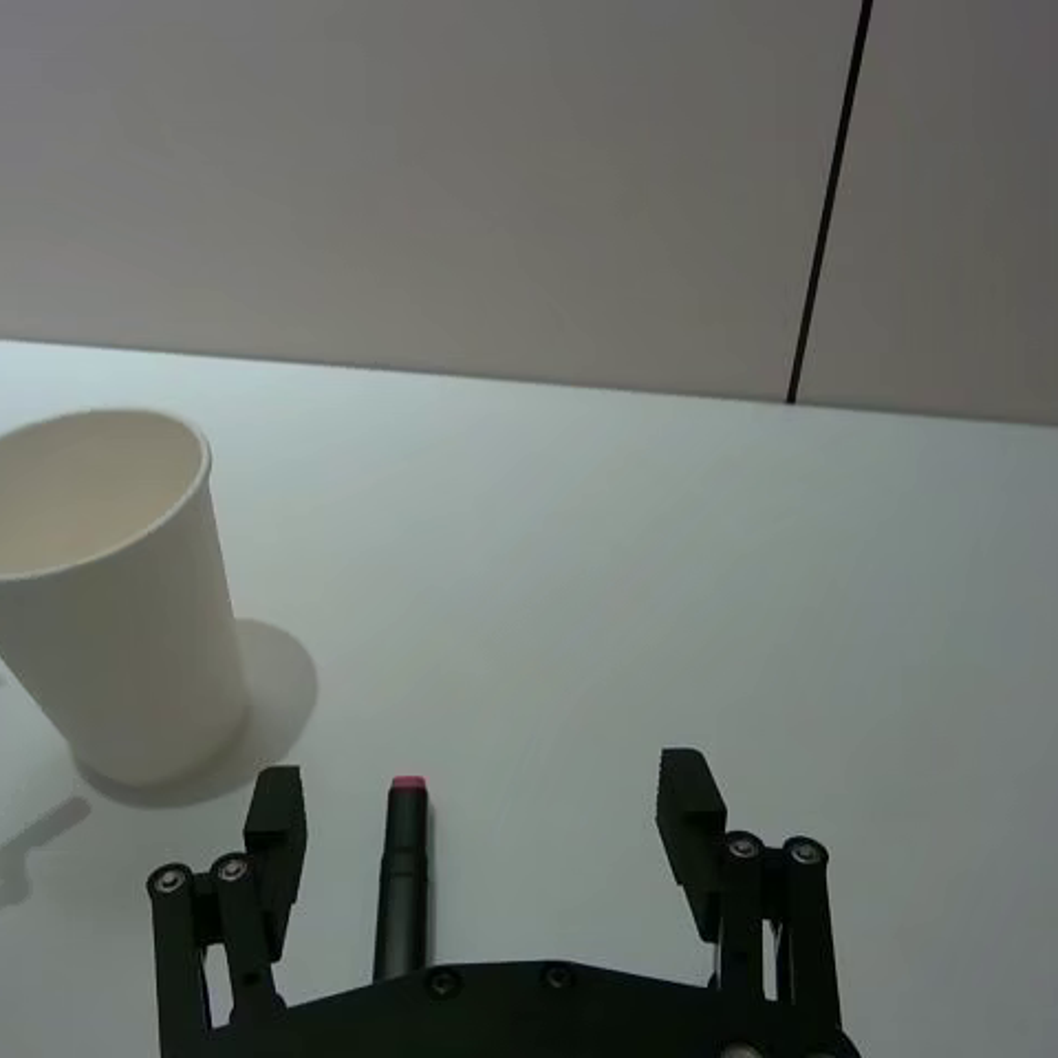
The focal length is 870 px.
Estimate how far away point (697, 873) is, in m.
0.149
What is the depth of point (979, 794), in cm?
29.3
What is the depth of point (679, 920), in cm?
27.0
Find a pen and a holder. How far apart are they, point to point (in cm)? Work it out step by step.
Pen: pixel (402, 884), depth ≈ 26.2 cm
Holder: pixel (115, 598), depth ≈ 24.6 cm
Difference across the image ≈ 11.9 cm
Depth difference = 26.2 - 24.6 = 1.6 cm
Total distance = √(difference across the image² + depth difference²) = √(11.9² + 1.6²) = 12.0 cm
